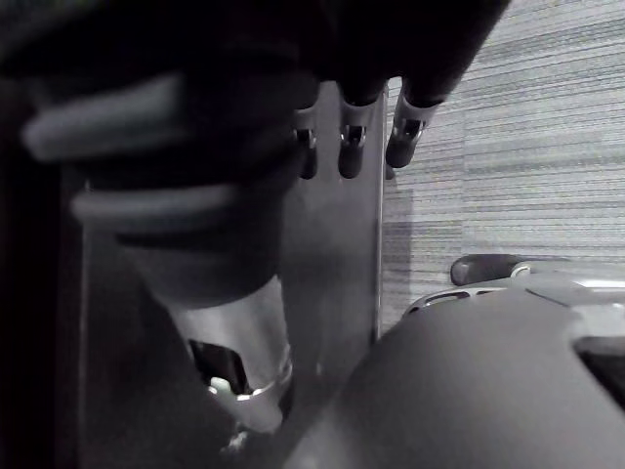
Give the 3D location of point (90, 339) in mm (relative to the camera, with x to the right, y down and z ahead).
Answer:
(-50, 22, 69)

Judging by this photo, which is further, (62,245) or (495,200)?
(495,200)

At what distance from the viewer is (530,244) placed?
53.4cm

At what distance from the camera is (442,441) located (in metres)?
0.106

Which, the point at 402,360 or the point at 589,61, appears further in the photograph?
the point at 589,61

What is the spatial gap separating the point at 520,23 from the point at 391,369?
750 mm

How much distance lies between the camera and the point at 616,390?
107mm

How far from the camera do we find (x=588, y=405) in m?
0.099

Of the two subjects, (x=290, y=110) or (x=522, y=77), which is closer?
(x=290, y=110)

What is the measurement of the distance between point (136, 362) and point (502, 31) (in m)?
0.807

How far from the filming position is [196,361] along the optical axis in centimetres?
7.0

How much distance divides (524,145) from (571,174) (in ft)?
0.304

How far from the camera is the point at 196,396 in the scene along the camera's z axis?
5.15 inches

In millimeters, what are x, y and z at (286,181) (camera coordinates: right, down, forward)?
(-4, -13, 62)

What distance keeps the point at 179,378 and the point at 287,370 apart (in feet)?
0.222

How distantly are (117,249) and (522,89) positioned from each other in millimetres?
733

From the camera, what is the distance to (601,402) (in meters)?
0.100

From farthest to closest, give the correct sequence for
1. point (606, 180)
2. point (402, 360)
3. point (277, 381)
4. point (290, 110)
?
point (606, 180), point (402, 360), point (277, 381), point (290, 110)

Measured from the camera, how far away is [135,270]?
0.076 m

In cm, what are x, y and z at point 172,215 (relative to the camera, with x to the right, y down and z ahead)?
(-2.2, -0.5, 5.0)

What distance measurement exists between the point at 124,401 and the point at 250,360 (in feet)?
0.158

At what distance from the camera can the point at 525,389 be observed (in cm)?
11.0

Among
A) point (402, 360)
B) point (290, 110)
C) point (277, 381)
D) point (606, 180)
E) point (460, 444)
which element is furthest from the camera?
point (606, 180)
